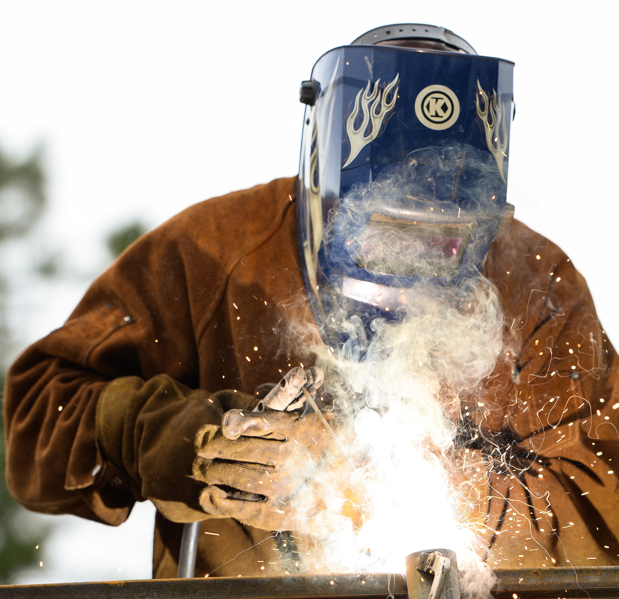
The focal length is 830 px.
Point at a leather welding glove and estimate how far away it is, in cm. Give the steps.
Position in the image: (159, 438)
Endpoints: (153, 377), (171, 520)
Apparent size = sqrt((171 - 153)**2 + (520 - 377)**2) = 144 px
Actual size ~ 15.5 cm
Depth = focal length * actual size / apparent size = 830 * 15.5 / 144 = 89.3 cm
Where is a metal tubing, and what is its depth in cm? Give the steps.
Position in the image: (188, 550)
Endpoints: (184, 577), (192, 522)
Apparent size = sqrt((192 - 184)**2 + (577 - 522)**2) = 56 px
Actual size ~ 6.2 cm
Depth = focal length * actual size / apparent size = 830 * 6.2 / 56 = 91.9 cm
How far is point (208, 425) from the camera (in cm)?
85.4
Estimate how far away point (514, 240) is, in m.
1.017
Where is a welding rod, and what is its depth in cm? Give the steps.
Position in the image: (323, 421)
Endpoints: (302, 387), (349, 461)
Apparent size = sqrt((349 - 302)**2 + (461 - 387)**2) = 88 px
Actual size ~ 9.1 cm
Depth = focal length * actual size / apparent size = 830 * 9.1 / 88 = 85.8 cm
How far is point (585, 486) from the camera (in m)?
0.950
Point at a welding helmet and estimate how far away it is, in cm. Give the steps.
Position in the image: (398, 168)
Endpoints: (334, 341), (440, 29)
Apparent size = sqrt((440 - 334)**2 + (341 - 29)**2) = 330 px
Actual size ~ 35.7 cm
Depth = focal length * actual size / apparent size = 830 * 35.7 / 330 = 89.8 cm
